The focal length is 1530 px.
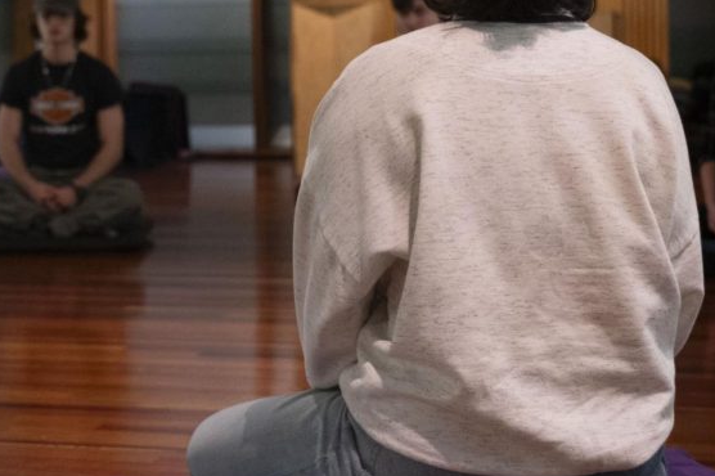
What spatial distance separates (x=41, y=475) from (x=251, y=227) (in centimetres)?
393

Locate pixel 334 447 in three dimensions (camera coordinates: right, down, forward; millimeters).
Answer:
(-30, 271, 2003)

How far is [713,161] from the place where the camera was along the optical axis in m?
5.08

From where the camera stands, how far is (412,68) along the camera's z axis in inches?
71.9

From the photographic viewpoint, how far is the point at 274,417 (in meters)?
2.09

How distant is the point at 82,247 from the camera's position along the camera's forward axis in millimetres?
5702

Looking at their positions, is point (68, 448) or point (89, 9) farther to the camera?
point (89, 9)

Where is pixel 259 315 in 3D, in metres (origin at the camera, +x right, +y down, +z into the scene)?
(-0.28, 0.22, 4.31)

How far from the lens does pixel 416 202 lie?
5.99 feet

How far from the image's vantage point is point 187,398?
328cm

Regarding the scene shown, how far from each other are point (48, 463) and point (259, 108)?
8408 mm

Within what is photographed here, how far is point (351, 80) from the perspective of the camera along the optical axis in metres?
1.87

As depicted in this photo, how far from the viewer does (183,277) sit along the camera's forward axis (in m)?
5.09

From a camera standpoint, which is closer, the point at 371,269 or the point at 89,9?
the point at 371,269

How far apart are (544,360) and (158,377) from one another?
179 cm

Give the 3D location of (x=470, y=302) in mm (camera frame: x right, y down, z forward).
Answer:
(130, 75, 1811)

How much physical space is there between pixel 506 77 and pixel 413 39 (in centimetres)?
13

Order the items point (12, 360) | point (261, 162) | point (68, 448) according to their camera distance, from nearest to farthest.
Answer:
point (68, 448) < point (12, 360) < point (261, 162)

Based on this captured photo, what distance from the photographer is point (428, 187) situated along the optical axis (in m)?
1.80

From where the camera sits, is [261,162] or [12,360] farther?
[261,162]

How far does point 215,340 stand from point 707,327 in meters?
1.31

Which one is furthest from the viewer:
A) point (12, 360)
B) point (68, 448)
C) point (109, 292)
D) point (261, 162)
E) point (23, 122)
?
point (261, 162)

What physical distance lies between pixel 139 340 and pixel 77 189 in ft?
6.41
